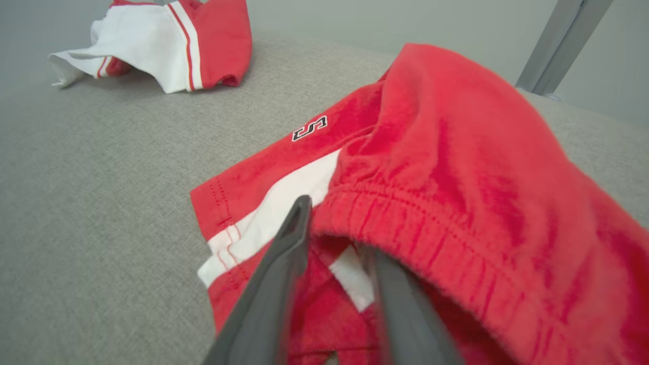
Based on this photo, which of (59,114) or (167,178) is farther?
(59,114)

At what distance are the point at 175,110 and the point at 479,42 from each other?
538 millimetres

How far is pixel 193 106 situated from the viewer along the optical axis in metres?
0.211

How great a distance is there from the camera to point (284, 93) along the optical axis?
0.217 metres

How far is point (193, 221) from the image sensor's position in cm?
14.2

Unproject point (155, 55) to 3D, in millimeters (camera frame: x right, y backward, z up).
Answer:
(-155, -219, 134)

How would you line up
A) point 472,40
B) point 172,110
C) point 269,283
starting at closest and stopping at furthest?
point 269,283
point 172,110
point 472,40

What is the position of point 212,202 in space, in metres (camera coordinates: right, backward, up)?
(-0.070, -0.154, 0.000)

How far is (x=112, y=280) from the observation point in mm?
125

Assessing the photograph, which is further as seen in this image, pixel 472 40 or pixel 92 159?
pixel 472 40

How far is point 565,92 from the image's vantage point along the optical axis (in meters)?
0.437

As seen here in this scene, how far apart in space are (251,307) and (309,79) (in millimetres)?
217

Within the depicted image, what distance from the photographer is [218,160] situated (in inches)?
6.61

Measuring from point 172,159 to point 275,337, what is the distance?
159mm

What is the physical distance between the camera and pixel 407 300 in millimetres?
69

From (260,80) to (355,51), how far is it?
0.113 meters

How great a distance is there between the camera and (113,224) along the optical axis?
0.144 meters

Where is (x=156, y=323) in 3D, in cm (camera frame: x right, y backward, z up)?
(-7.7, -11.0, -5.5)

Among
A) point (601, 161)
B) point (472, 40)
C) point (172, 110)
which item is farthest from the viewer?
point (472, 40)

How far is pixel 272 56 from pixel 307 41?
54mm

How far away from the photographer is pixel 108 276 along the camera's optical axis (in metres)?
0.126

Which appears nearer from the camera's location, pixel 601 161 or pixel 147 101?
pixel 601 161

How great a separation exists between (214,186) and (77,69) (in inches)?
9.91
